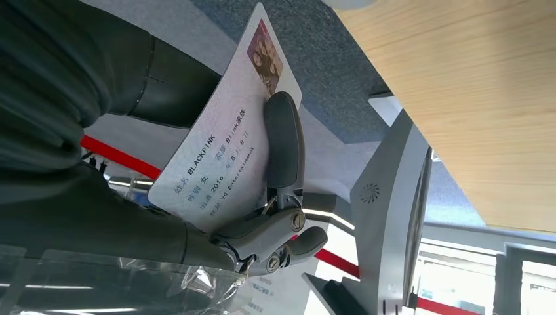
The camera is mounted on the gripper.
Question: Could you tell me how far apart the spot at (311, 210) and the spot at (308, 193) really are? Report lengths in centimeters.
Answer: Around 29 cm.

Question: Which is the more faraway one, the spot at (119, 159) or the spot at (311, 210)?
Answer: The spot at (311, 210).

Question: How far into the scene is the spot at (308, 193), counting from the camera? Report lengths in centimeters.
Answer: Around 363 cm.

